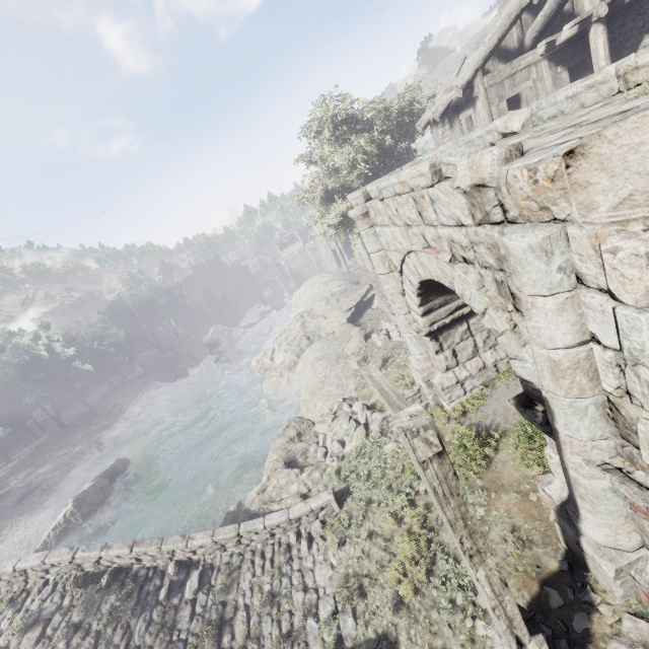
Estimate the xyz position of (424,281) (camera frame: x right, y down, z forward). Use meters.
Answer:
(2.17, -0.94, 7.04)

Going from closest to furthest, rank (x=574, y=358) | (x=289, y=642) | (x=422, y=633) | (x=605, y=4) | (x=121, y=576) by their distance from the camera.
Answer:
1. (x=574, y=358)
2. (x=422, y=633)
3. (x=289, y=642)
4. (x=121, y=576)
5. (x=605, y=4)

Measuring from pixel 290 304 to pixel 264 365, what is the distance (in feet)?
104

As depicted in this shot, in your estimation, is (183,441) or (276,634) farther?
(183,441)

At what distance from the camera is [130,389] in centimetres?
4238

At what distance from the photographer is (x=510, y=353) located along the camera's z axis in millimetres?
4766

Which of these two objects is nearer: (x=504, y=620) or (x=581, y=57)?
(x=504, y=620)

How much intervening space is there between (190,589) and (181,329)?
231 ft

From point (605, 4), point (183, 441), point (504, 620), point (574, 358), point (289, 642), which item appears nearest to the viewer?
point (574, 358)

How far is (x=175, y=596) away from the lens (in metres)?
8.26

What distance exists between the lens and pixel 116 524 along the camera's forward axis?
17.8 m

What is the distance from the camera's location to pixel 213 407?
27.5m

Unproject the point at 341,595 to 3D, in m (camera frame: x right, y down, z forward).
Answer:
(0.38, 6.15, 7.36)

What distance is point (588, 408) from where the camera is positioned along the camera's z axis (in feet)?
11.5

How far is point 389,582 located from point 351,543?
1.54 metres

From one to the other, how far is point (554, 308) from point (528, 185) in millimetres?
1203

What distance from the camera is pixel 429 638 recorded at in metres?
5.77

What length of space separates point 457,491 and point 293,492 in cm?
927

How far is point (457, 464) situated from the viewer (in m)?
7.57

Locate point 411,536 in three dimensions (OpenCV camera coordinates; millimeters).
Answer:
(1884, 4616, 7051)

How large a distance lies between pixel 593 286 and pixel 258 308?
57697mm

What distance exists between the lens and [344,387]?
1439 centimetres

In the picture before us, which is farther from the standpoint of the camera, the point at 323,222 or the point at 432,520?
the point at 323,222
